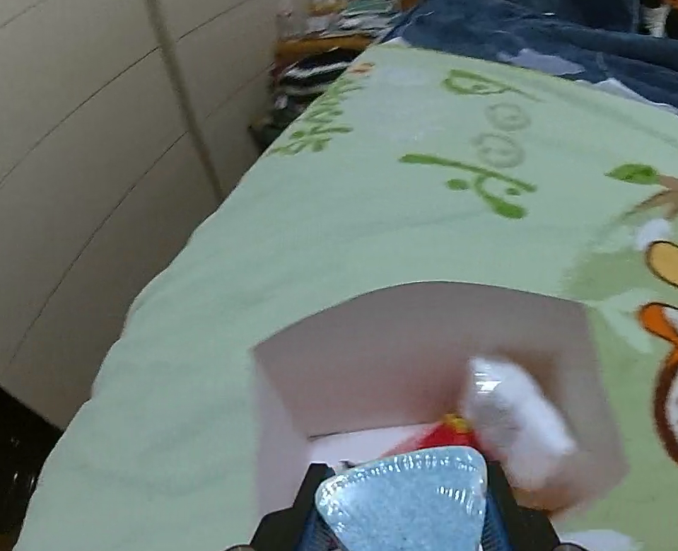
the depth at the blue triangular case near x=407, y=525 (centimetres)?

8.5 cm

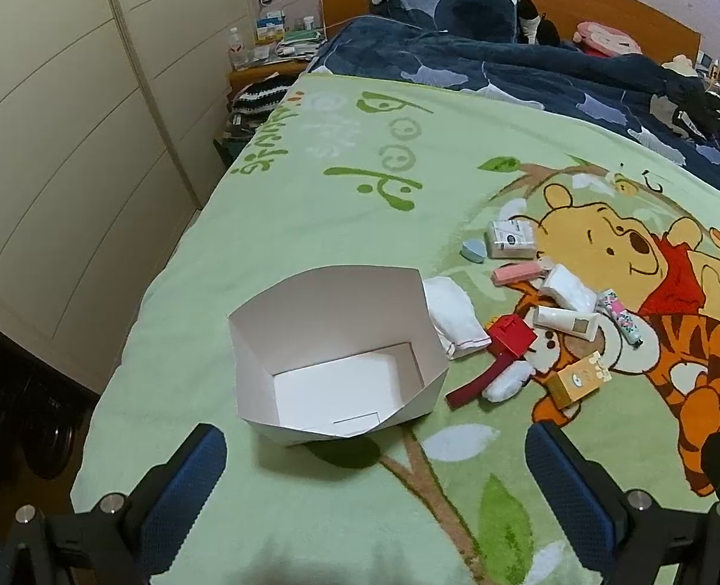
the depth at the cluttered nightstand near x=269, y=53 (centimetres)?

141.7 cm

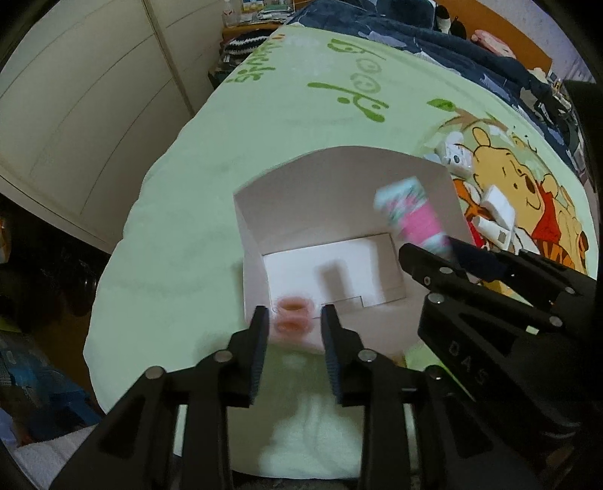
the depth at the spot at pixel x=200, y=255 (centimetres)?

32.3 cm

